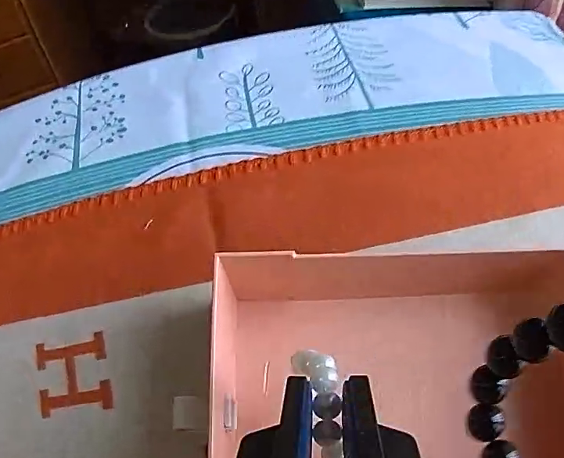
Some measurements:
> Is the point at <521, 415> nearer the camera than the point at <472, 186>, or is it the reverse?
The point at <521, 415>.
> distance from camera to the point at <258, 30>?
104.6 centimeters.
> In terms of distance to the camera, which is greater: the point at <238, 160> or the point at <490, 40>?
The point at <490, 40>.
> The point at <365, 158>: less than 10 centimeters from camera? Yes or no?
No.
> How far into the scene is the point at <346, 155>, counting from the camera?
29.7 centimeters.
